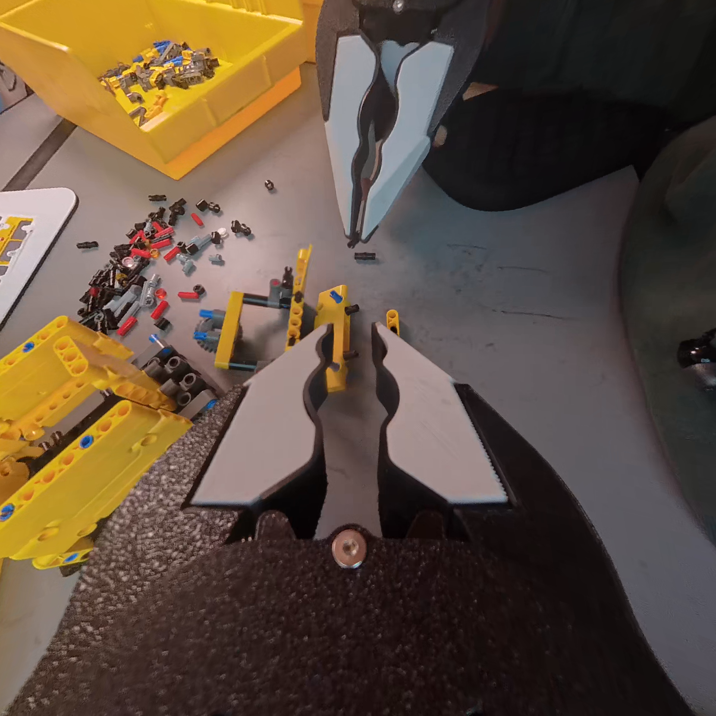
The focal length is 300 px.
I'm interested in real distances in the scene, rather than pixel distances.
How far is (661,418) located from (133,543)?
223mm

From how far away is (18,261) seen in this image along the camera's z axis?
267 millimetres

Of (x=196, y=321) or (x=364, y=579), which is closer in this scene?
(x=364, y=579)

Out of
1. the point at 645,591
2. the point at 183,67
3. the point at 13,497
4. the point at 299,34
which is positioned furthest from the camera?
the point at 183,67

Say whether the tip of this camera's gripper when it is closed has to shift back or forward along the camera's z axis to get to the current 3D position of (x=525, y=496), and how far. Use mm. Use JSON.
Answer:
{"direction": "back", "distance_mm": 88}

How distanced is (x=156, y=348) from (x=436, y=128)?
202mm

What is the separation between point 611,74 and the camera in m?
0.233

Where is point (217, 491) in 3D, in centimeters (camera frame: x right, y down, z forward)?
(-3.0, 2.9, 6.5)

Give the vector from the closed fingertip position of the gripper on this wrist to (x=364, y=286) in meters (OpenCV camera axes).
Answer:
(0.005, -0.038, 0.067)

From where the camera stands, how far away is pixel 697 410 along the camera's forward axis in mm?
150

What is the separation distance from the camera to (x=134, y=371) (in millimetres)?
152

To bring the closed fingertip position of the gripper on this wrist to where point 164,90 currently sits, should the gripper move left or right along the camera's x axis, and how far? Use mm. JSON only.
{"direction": "left", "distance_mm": 228}

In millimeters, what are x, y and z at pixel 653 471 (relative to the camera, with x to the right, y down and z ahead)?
(149, 57, 151)

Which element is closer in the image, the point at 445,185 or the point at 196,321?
the point at 196,321

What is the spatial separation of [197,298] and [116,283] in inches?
2.88

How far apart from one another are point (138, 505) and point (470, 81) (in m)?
0.227

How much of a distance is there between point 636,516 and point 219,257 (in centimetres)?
30.8

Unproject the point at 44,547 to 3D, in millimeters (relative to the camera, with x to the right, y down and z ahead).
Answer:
(-128, 78, 123)

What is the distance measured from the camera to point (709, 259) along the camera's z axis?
155 mm

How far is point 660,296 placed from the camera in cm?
17.4

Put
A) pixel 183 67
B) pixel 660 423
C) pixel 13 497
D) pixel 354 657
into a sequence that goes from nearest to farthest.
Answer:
1. pixel 354 657
2. pixel 13 497
3. pixel 660 423
4. pixel 183 67

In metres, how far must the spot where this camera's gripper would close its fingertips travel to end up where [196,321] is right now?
0.141

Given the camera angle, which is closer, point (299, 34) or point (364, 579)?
point (364, 579)

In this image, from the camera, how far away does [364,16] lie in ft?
0.539

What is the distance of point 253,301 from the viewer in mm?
203

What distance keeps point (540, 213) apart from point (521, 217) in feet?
0.048

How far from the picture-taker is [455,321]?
0.656 feet
